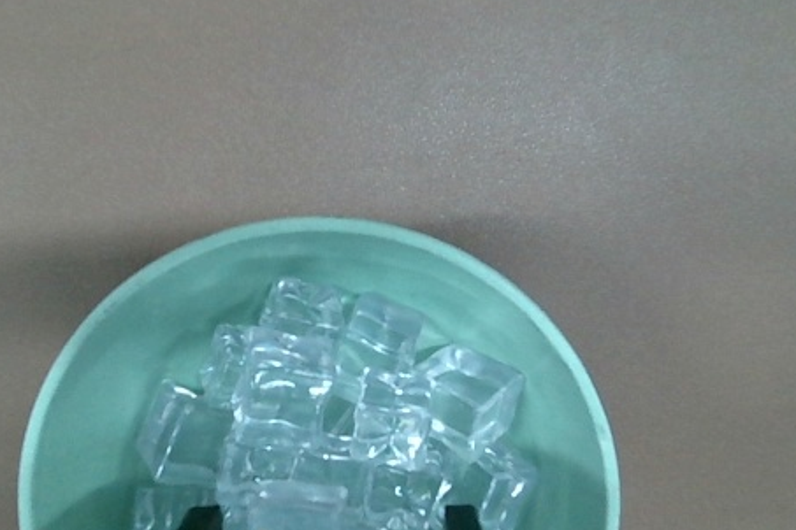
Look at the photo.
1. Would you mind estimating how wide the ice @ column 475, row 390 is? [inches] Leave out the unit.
0.9
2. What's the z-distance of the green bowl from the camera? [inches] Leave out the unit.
6.6
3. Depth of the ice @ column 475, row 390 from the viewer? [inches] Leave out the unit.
7.1
